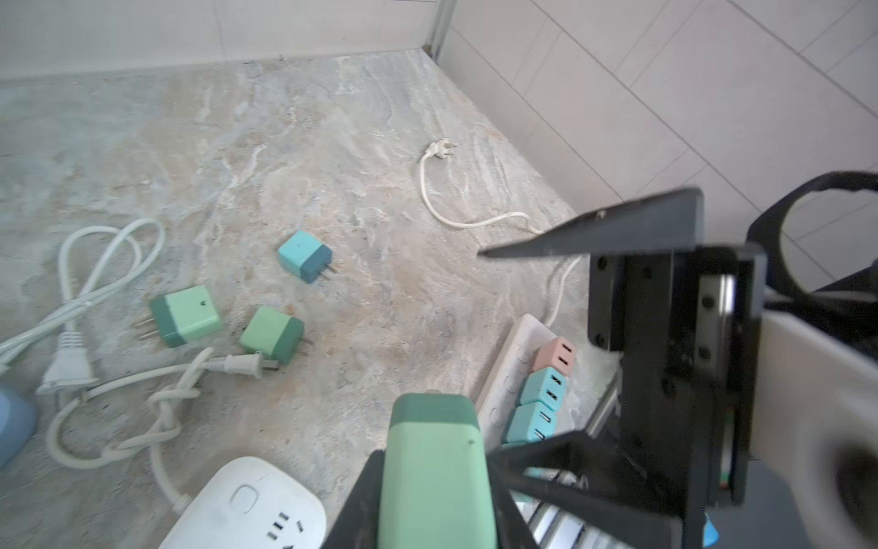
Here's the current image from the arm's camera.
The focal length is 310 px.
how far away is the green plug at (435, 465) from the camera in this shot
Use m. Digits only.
0.068
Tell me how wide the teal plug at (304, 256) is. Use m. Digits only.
0.051
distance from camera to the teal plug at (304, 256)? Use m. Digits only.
0.344
